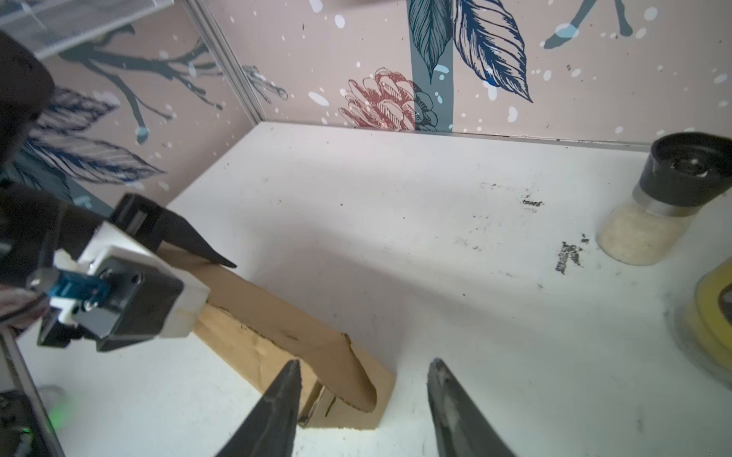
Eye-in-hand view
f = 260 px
Prompt: How far must I translate sideways so my jaws align with the jar at (629, 245)? (Unit: centimetres)
Response: Right by 29.9 cm.

Prompt: Give me the depth of the jar at (629, 245). (Unit: centimetres)
Response: Approx. 28.7 cm.

